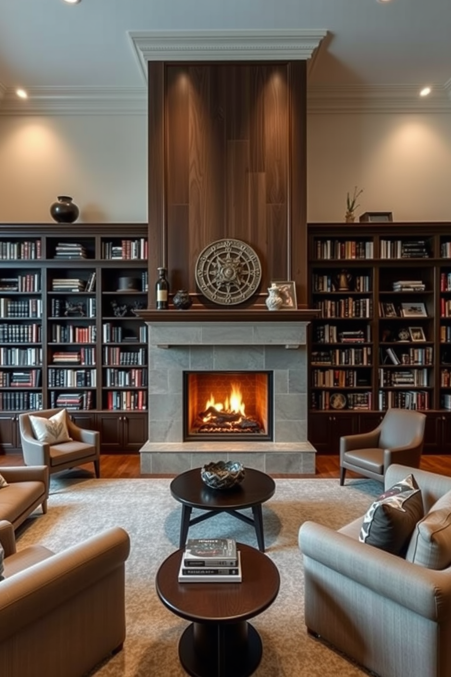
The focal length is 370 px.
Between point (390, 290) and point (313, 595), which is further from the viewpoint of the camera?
point (390, 290)

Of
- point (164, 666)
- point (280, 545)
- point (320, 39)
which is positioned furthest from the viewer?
point (320, 39)

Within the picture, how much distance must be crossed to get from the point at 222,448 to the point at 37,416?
6.60 ft

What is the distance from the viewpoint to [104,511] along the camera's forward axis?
3.22 meters

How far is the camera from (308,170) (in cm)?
502

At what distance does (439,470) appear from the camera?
4156 millimetres

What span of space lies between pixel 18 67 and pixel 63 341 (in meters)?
3.33

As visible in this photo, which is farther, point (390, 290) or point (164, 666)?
point (390, 290)

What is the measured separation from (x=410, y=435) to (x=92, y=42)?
17.5ft

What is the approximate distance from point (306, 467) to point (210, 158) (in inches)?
142

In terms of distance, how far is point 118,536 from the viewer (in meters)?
1.73

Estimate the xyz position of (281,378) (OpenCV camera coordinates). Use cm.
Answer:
(64, 46, 423)

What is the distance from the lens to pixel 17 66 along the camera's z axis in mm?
4402

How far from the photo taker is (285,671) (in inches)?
66.6

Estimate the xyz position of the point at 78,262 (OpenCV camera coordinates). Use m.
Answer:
(-1.85, -0.96, 4.64)

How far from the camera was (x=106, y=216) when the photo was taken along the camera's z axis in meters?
5.00

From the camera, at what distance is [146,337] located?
4.78 metres

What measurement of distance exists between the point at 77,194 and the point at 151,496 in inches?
157

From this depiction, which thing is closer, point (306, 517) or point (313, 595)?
point (313, 595)

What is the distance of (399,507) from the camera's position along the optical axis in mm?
1717

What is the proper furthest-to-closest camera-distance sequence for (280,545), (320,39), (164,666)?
1. (320,39)
2. (280,545)
3. (164,666)

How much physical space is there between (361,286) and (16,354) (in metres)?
4.59

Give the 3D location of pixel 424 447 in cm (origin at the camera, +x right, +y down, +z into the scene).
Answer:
(254, 139, 470)
